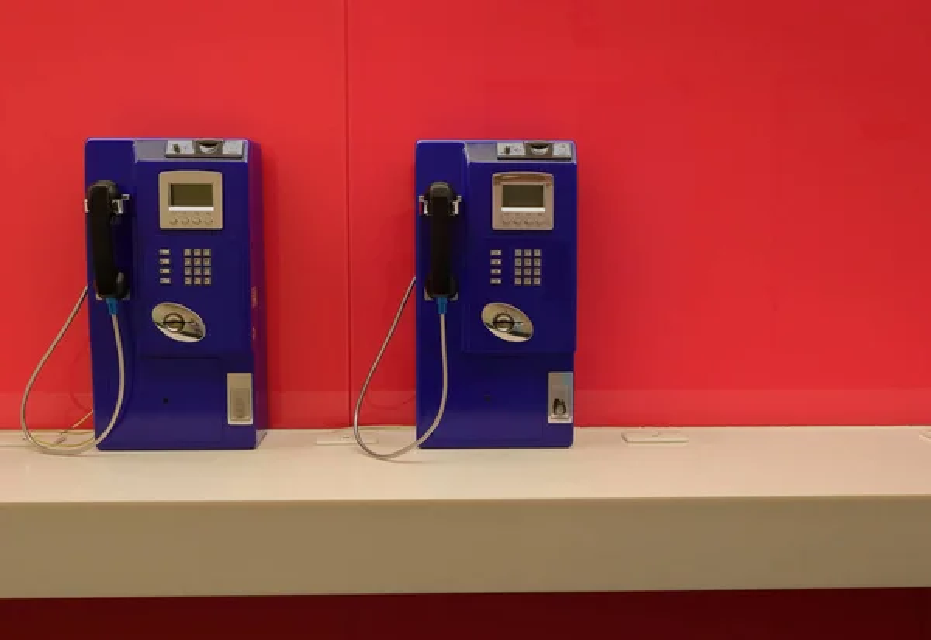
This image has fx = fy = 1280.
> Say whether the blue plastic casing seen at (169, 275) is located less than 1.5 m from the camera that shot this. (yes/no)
No.
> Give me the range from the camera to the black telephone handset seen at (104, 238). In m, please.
2.17 m.
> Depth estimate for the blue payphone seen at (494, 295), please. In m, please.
2.24 m.
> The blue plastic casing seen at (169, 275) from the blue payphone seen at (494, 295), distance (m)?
0.57 m.
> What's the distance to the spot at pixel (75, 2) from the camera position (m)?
2.33 m.
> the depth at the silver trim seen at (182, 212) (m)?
2.20 m.
